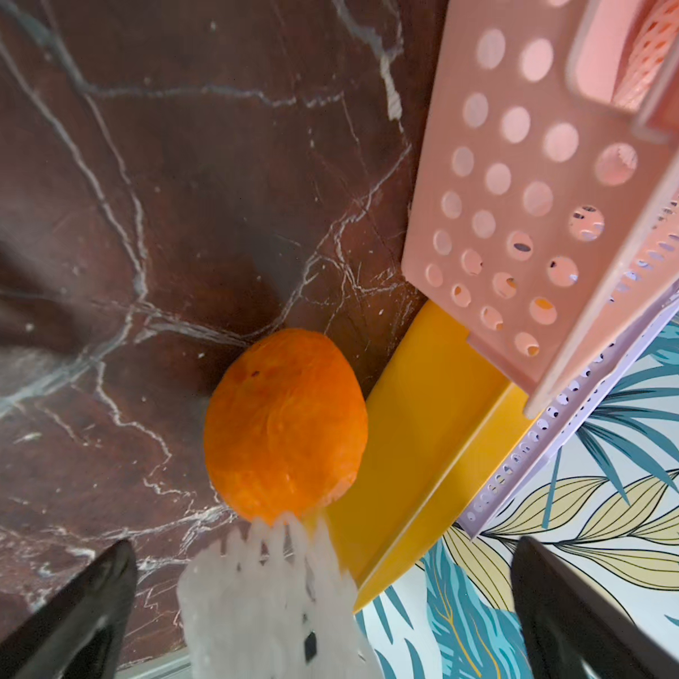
The breadth of the netted orange is about 5.7 centimetres.
The camera is separated from the netted orange by 11.5 centimetres.
